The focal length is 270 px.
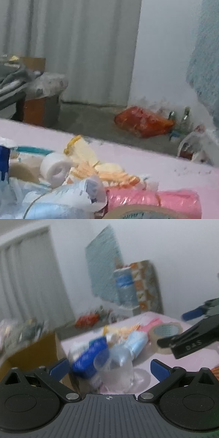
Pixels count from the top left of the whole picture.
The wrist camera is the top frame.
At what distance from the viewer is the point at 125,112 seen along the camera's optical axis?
2.27 metres

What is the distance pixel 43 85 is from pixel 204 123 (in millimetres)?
1274

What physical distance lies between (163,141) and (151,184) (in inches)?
68.15

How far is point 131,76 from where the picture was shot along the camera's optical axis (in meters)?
2.80

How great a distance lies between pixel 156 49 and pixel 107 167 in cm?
236.1

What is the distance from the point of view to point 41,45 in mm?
2809

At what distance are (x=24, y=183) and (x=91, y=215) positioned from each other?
0.294 ft

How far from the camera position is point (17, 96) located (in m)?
1.33

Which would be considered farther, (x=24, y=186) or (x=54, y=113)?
(x=54, y=113)

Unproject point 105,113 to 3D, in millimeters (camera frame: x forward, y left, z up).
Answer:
(2610, 40, -36)

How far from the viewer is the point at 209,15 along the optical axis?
211.8 centimetres

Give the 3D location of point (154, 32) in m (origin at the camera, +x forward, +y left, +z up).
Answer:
(2.575, -0.433, 0.744)

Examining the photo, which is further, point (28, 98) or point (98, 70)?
point (98, 70)

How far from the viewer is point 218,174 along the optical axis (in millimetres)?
481

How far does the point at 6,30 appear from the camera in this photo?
2815 mm

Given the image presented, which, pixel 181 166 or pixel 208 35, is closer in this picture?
pixel 181 166

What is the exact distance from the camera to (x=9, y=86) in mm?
1004
